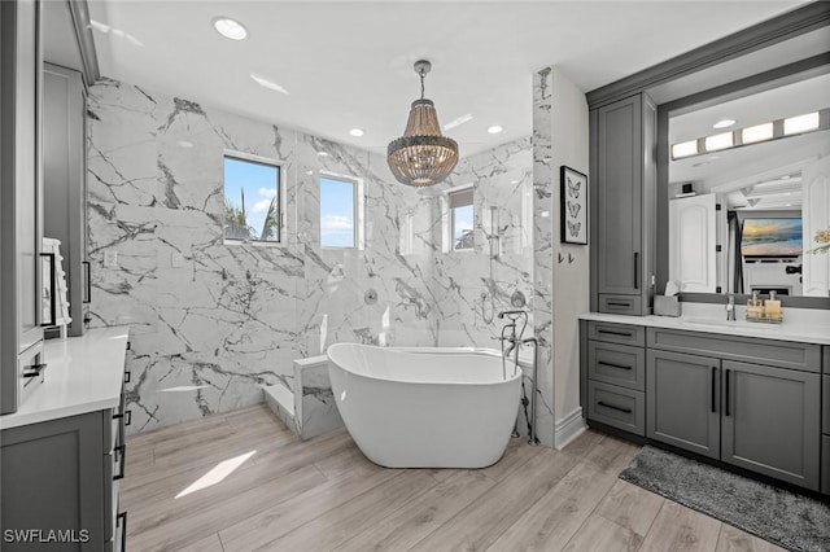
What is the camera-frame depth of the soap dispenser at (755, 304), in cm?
251.4
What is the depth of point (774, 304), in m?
2.436
